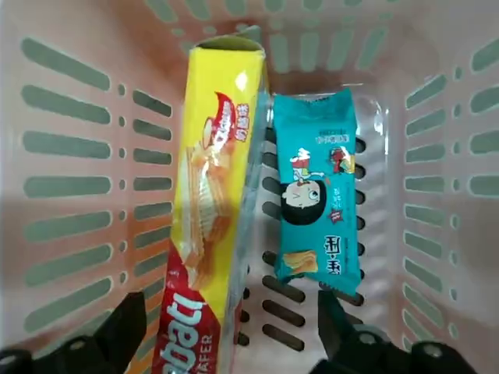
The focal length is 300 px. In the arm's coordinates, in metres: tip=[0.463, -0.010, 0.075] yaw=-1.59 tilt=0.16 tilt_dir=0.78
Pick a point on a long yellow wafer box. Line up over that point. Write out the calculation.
Long yellow wafer box: at (224, 114)
Where the gripper would land: (234, 293)
Offset right in the image ≈ 0.001 m
Offset up in the image ≈ 0.086 m
Image right, in the arm's axes = (cos(yaw), sin(yaw)) = (cos(-1.59), sin(-1.59)) = (-0.019, -1.000)
Image up, in the arm's axes = (-sin(yaw), cos(yaw)) = (1.000, -0.019)
Move = offset right × image right + offset up × image up = 0.001 × (-0.019, -1.000) + 0.086 × (1.000, -0.019) = (0.086, -0.003) m
Target = tip + move = (0.463, -0.010) + (0.086, -0.003) = (0.549, -0.013) m
Distance to move = √(0.086² + (-0.003)²) = 0.086 m
Lined up already (within 0.02 m)? 0.086 ≥ 0.02, so no
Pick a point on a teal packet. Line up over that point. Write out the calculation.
Teal packet: at (316, 130)
Where the gripper would land: (234, 293)
Offset right in the image ≈ 0.045 m
Offset up in the image ≈ 0.090 m
Image right, in the arm's axes = (cos(yaw), sin(yaw)) = (cos(-1.59), sin(-1.59)) = (-0.019, -1.000)
Image up, in the arm's axes = (-sin(yaw), cos(yaw)) = (1.000, -0.019)
Move = offset right × image right + offset up × image up = 0.045 × (-0.019, -1.000) + 0.090 × (1.000, -0.019) = (0.089, -0.047) m
Target = tip + move = (0.463, -0.010) + (0.089, -0.047) = (0.552, -0.057) m
Distance to move = √(0.089² + (-0.047)²) = 0.101 m
Lined up already (within 0.02 m)? 0.101 ≥ 0.02, so no
